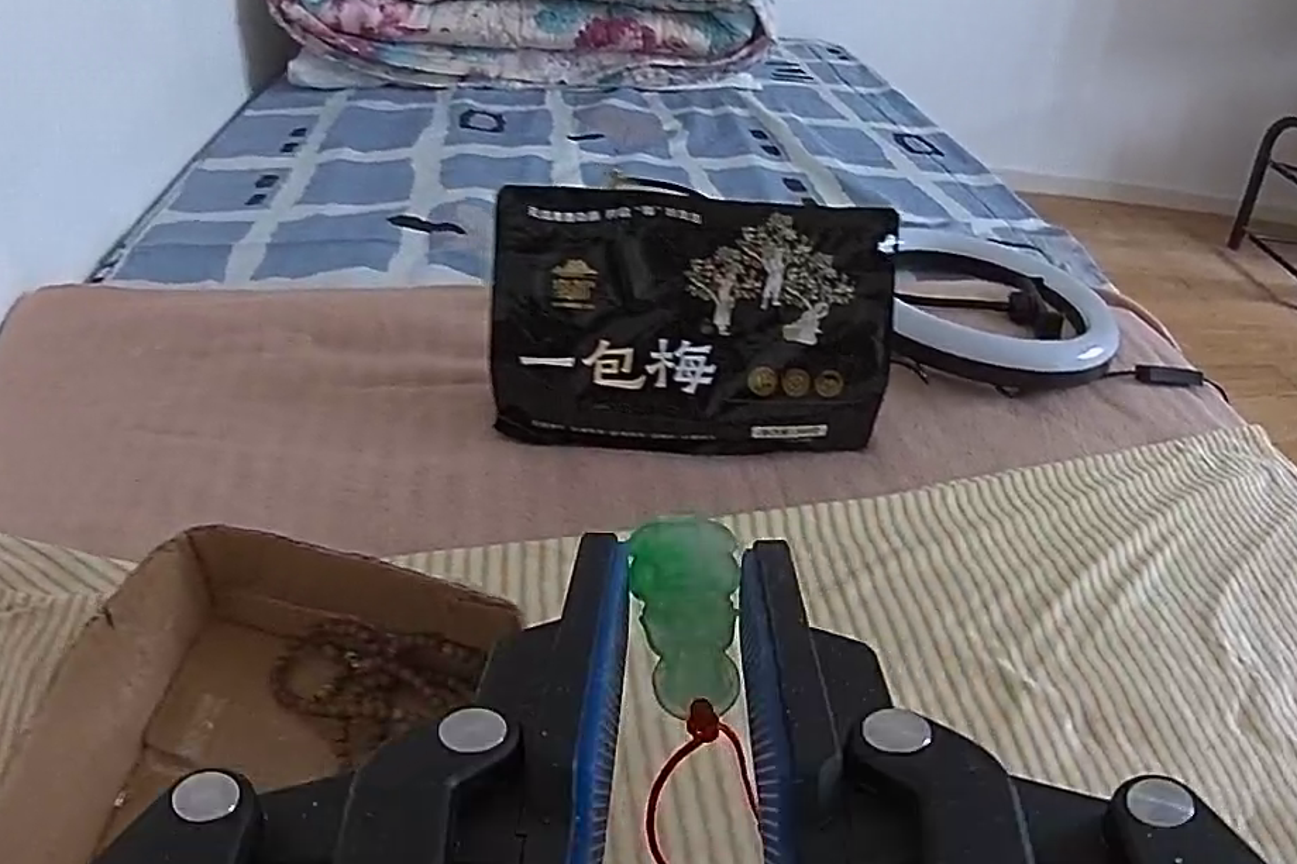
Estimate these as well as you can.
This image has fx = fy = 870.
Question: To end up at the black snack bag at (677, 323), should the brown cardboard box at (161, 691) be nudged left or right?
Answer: right

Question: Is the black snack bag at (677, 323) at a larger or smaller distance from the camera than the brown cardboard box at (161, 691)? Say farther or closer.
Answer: farther

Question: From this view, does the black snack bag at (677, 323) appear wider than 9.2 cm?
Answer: yes

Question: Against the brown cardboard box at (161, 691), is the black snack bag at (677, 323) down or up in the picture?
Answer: up

